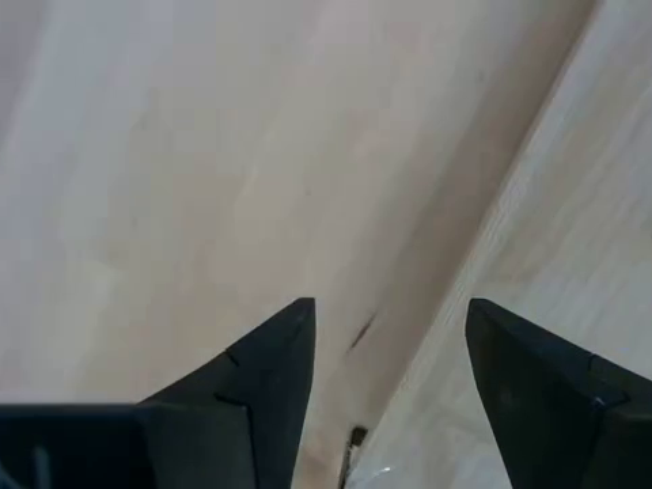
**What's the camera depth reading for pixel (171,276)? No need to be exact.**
0.26 m.

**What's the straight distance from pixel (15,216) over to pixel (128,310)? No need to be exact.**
0.09 m.

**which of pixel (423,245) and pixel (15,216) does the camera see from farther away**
Pixel (15,216).

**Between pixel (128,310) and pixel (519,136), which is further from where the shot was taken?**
Pixel (128,310).

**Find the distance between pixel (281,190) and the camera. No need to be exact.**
0.24 m.

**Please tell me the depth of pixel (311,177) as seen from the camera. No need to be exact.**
0.24 m.

